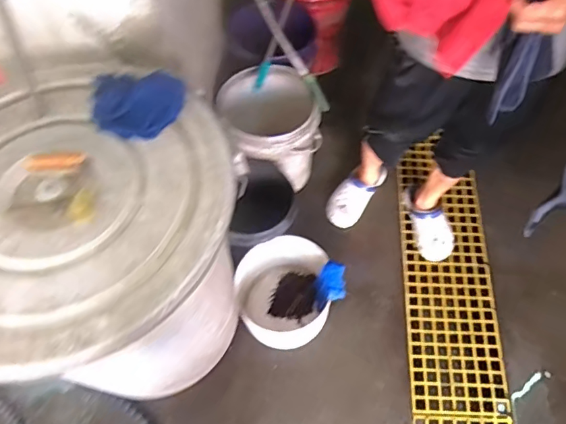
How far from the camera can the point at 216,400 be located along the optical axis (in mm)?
1414

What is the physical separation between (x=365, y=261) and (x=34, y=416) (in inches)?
42.50

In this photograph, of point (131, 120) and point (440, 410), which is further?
point (440, 410)

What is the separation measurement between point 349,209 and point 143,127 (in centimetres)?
88.1

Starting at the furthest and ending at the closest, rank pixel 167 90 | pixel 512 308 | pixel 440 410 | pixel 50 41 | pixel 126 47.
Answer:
pixel 512 308
pixel 440 410
pixel 126 47
pixel 50 41
pixel 167 90

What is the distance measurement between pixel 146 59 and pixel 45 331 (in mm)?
751

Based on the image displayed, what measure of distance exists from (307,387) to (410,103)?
87.5 cm

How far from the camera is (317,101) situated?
148.5cm

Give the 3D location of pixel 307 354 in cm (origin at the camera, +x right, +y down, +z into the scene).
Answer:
(7.6, 43.3, 148.9)

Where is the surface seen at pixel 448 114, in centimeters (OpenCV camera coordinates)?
(37.8, -22.2, 108.0)

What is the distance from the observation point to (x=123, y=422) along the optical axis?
1.411m

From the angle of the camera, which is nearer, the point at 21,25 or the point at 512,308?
the point at 21,25

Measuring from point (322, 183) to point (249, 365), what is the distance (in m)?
0.783

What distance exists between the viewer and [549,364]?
1489 mm

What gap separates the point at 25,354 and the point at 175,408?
0.743 m

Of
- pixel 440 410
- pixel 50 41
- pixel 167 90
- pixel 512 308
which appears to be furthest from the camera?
pixel 512 308

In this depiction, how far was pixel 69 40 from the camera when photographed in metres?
1.117

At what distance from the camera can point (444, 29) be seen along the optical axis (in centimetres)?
66.4

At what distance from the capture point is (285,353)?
58.46 inches

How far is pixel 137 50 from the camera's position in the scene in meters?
1.227

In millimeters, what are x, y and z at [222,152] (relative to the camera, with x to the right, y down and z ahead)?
(-112, -111, 917)

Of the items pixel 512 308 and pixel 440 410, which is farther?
pixel 512 308

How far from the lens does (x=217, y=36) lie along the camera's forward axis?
1.521 m
